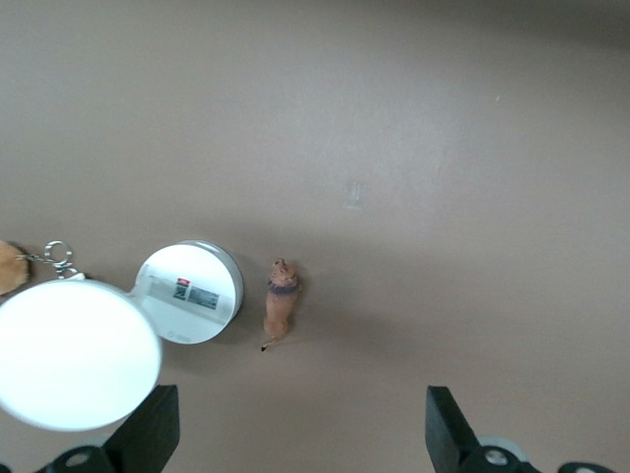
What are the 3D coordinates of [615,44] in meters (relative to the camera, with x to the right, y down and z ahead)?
(0.332, -0.213, 0.449)

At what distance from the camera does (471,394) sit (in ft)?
1.682

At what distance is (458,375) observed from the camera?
1.676 ft

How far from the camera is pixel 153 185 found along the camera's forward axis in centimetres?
50.8

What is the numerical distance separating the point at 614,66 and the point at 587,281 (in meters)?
0.244

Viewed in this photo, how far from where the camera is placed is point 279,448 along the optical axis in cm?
54.1

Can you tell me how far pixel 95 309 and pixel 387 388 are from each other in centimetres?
35.6

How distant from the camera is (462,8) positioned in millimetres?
457

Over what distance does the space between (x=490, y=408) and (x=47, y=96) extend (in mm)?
655

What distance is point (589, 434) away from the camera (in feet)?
1.666

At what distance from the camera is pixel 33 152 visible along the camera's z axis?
514 mm

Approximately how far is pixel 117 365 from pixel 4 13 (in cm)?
44.9

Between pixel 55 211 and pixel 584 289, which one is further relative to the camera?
pixel 55 211

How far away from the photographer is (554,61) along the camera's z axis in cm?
45.6

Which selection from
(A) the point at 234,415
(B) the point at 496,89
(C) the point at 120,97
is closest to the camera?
(B) the point at 496,89

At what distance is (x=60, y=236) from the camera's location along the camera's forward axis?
525 mm

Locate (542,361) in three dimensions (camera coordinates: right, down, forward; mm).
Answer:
(278, 153, 501)

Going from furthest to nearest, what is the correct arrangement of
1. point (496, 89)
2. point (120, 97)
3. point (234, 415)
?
point (234, 415) → point (120, 97) → point (496, 89)

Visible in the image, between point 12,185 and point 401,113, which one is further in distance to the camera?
point 12,185

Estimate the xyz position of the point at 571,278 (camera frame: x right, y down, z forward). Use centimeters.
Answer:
(30.5, 5.0, 48.6)

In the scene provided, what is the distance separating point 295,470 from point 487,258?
36.3 cm

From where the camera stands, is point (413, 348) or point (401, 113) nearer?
point (401, 113)

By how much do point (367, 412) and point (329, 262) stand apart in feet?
0.647
